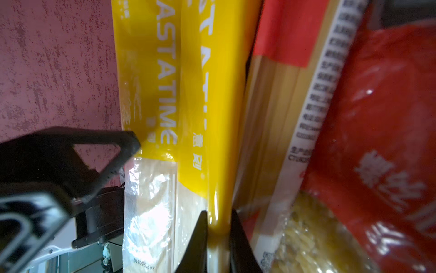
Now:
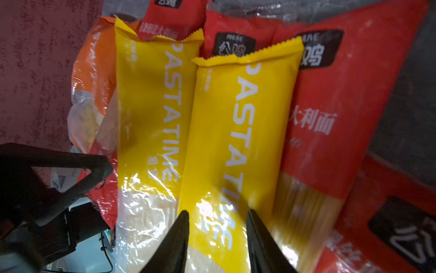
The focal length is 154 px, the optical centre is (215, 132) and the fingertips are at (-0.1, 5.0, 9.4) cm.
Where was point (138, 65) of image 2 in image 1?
[131, 22]
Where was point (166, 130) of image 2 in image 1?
[161, 87]
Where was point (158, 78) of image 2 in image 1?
[151, 32]
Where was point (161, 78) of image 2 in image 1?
[154, 31]
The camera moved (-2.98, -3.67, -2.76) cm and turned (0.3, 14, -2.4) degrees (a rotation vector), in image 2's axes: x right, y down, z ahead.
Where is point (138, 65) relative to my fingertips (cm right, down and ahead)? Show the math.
Match in image 1: (131, 22)
Lens distortion: small
With the camera's turn undone = (131, 22) rotated by (-0.3, -14, 2.4) degrees = (80, -2)
Disparity in y = -2 - 65 = -67 px
Pixels from centre = -2 - 132 = -134 px
Depth = (focal length × move down - pixels from centre × move ahead) / disparity = (154 × (-3.67) - (-134) × (-2.76)) / (-67) = (-565.18 - 369.84) / (-67) = -935.02 / (-67) = 14.0 cm
Right of the camera ≈ -7.0 cm
Down from the camera ≈ -5.7 cm
Offset = (right, down, depth) - fingertips = (-7.0, -5.7, 14.0) - (-0.1, 5.0, 9.4) = (-6.9, -10.7, 4.6) cm
Would the fingertips close on that exact spot? no
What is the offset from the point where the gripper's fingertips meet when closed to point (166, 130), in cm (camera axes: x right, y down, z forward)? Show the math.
Match in image 1: (161, 87)
Lens distortion: small
With the camera's turn undone = (161, 87) rotated by (-0.3, -14, 2.4) degrees = (116, 79)
Disparity in y = 79 - 130 = -51 px
Pixels from centre = 79 - 132 = -53 px
Depth = (focal length × move down - pixels from centre × move ahead) / disparity = (154 × (-3.67) - (-53) × (-2.76)) / (-51) = (-565.18 - 146.28) / (-51) = -711.46 / (-51) = 14.0 cm
Right of the camera = (x - centre x) × depth / focal length = (166 - 215) × 14.0 / 154 = -4.5 cm
Down from the camera = (y - centre y) × depth / focal length = (130 - 132) × 14.0 / 154 = -0.2 cm
Offset = (right, down, depth) - fingertips = (-4.5, -0.2, 14.0) - (-0.1, 5.0, 9.4) = (-4.4, -5.2, 4.6) cm
Would the fingertips close on that exact spot? no
